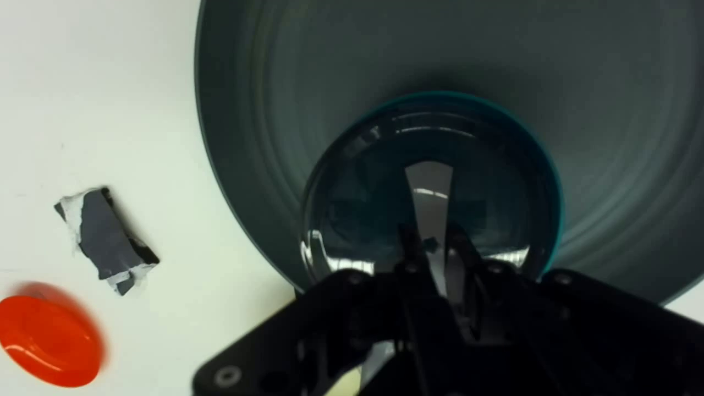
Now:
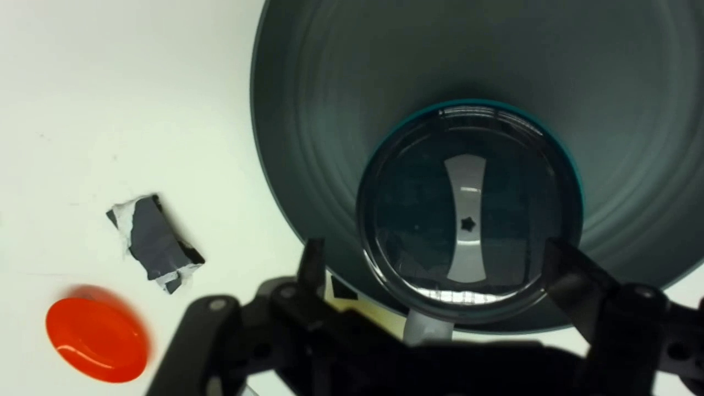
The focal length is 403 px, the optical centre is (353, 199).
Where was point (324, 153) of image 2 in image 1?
[282, 151]
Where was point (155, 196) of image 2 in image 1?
[105, 189]
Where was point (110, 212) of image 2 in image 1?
[58, 205]
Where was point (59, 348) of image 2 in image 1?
[7, 348]
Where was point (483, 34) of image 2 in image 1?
[457, 25]
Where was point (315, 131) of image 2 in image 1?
[273, 126]
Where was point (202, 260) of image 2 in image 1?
[156, 260]
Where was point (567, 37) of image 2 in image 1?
[550, 32]
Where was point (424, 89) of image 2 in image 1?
[393, 84]
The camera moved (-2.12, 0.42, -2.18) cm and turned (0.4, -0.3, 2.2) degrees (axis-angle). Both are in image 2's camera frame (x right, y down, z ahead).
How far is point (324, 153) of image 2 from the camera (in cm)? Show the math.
Same point in image 1: (282, 151)
Lens distortion: small
Without the rotation = (282, 151) rotated by (-0.4, 0.3, -2.2) degrees = (282, 157)
Disparity in x = 282 − 324 = -42 px
Pixels from centre = 282 − 353 = -71 px
Depth = (focal length × move right − pixels from centre × move ahead) / disparity = (403 × (-2.12) − (-71) × (-2.18)) / (-42) = (-854.36 − 154.78) / (-42) = -1009.14 / (-42) = 24.0 cm
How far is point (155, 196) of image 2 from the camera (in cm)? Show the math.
Same point in image 1: (105, 189)
Lens distortion: small
Without the rotation = (105, 189) rotated by (-0.4, 0.3, -2.2) degrees = (108, 201)
Disparity in x = 108 − 155 = -47 px
Pixels from centre = 108 − 353 = -245 px
Depth = (focal length × move right − pixels from centre × move ahead) / disparity = (403 × (-2.12) − (-245) × (-2.18)) / (-47) = (-854.36 − 534.1) / (-47) = -1388.46 / (-47) = 29.5 cm
